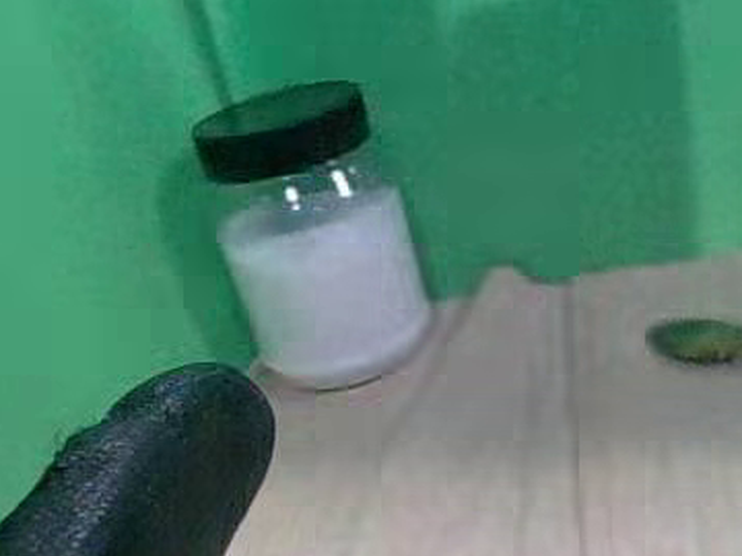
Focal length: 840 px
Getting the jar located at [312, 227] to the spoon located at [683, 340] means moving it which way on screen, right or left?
right
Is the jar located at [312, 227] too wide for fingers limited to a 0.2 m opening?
no
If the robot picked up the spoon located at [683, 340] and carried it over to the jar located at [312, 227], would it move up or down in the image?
up
